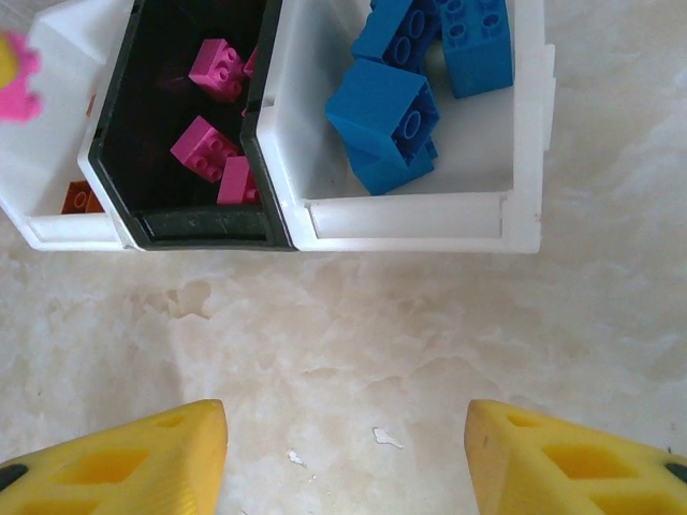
Q1. Based on this photo, what's the distance between the blue lego seen at (x=382, y=112) and the pink brick seen at (x=201, y=149) in centimetres? Round it. Spell it out.
A1. fourteen centimetres

Q2. Let's figure out how wide the blue lego seen at (x=382, y=112) is. I need it in centimetres. Round it. Spell it out.
A2. five centimetres

Q3. Say the depth of the pink brick seen at (x=201, y=149). I need it in centimetres. Round it. Spell it out.
A3. twenty-eight centimetres

